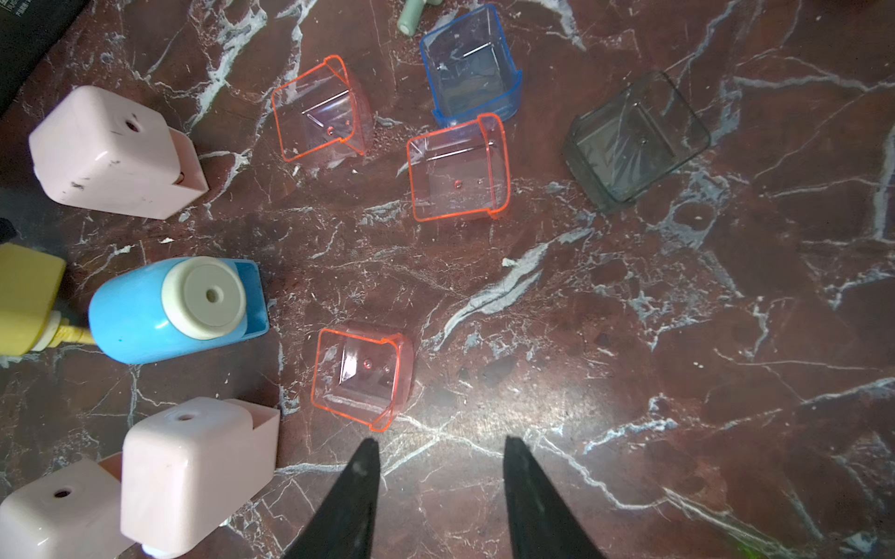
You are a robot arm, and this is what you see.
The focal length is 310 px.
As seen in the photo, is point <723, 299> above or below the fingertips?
Above.

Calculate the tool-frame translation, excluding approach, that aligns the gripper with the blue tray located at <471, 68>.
2.0 centimetres to the right, 11.0 centimetres up.

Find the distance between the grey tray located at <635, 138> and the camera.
19.6 centimetres.

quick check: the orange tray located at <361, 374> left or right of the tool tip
Left.

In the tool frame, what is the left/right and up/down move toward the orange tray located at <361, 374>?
6.1 centimetres to the left, 8.1 centimetres down.

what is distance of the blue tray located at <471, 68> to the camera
22.0 centimetres.

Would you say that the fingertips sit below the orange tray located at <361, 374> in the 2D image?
Yes.

